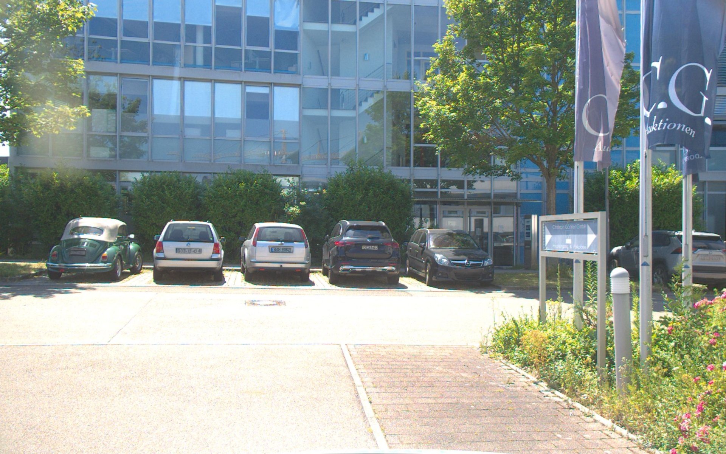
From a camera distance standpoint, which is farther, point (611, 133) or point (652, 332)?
point (611, 133)

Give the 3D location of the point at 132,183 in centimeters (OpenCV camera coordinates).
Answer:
(-940, -150, 2423)

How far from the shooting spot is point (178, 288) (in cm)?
1384

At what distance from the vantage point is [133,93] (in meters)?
25.5

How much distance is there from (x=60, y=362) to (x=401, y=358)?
378 cm

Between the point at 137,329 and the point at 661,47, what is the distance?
24.4 ft

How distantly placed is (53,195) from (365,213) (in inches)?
405

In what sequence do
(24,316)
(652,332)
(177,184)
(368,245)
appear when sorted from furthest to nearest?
1. (177,184)
2. (368,245)
3. (24,316)
4. (652,332)

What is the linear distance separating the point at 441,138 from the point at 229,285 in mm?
9073

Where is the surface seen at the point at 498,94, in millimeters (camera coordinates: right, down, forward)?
(3663, -3471, 17259)

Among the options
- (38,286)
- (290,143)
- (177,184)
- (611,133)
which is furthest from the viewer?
(290,143)

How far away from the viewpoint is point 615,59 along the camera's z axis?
7.62 metres

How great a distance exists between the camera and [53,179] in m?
20.1

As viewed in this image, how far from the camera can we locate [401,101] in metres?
28.2

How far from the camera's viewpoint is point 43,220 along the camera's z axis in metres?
19.7

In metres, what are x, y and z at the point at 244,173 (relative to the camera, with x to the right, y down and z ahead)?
(-4.43, -1.70, 21.77)

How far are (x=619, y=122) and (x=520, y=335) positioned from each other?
9.32ft

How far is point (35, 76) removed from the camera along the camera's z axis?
16143mm

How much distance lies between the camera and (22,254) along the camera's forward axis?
20.0m

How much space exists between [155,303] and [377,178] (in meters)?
11.9

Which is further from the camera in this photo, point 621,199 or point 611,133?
point 621,199

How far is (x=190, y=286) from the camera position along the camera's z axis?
1425cm
